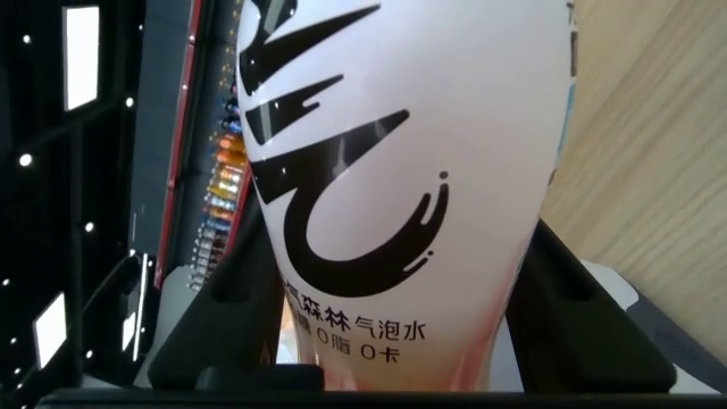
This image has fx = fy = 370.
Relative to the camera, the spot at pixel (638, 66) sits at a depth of 0.22 metres.
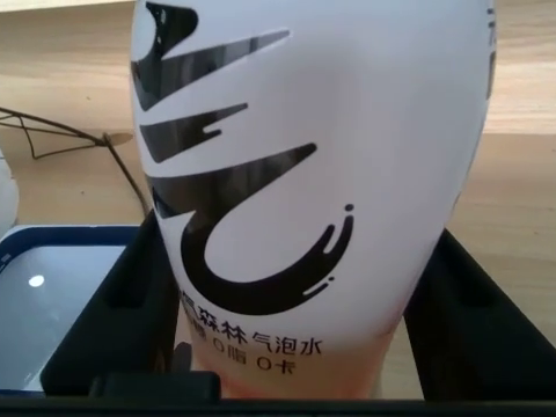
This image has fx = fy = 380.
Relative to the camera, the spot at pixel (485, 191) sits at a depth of 0.33 metres.
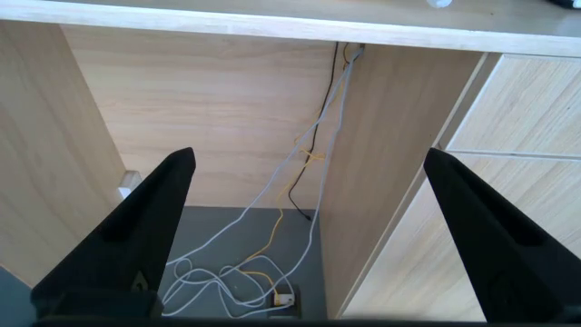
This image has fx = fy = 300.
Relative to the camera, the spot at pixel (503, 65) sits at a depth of 0.26 metres.
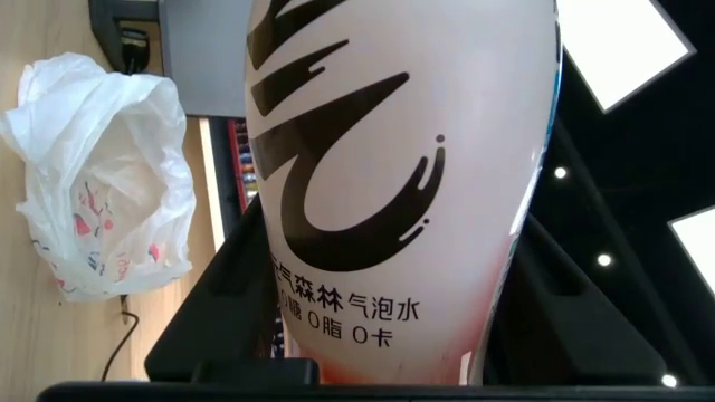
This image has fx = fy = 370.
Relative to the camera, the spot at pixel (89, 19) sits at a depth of 0.72 metres.
